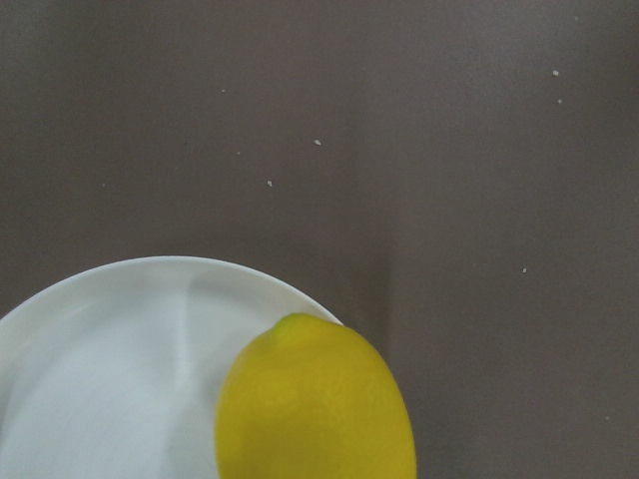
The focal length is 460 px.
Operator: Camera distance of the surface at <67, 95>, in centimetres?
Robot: 19.9 centimetres.
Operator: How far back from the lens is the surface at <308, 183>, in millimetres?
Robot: 205 millimetres.
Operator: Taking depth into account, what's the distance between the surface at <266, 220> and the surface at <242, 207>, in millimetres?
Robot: 12 millimetres.
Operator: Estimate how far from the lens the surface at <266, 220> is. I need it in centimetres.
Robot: 20.3 centimetres.
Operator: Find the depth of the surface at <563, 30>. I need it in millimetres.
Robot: 219 millimetres.
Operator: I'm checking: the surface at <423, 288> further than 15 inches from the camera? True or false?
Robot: False.
